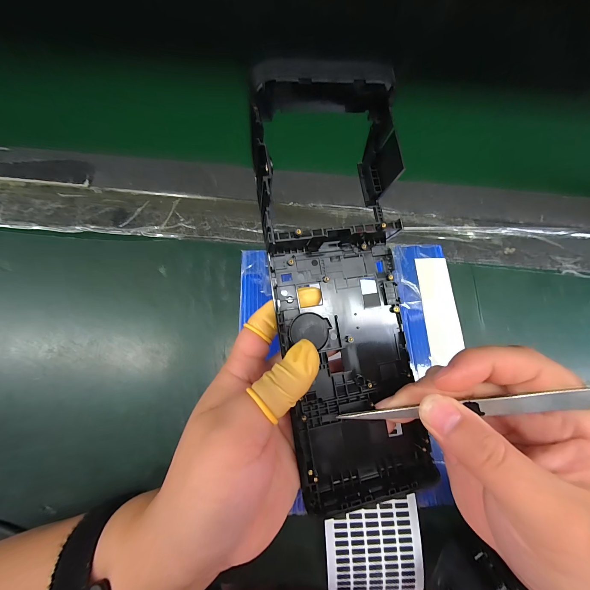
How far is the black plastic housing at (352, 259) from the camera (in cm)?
14.0
